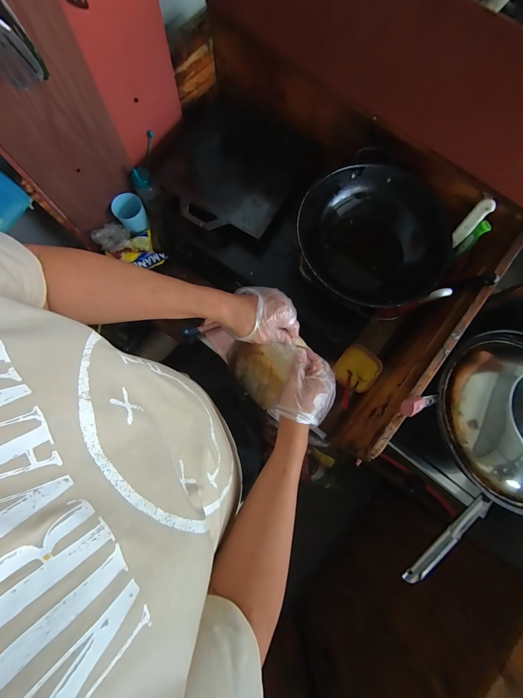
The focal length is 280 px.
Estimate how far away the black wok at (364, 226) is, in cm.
60.0
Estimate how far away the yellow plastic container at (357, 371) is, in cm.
67.4
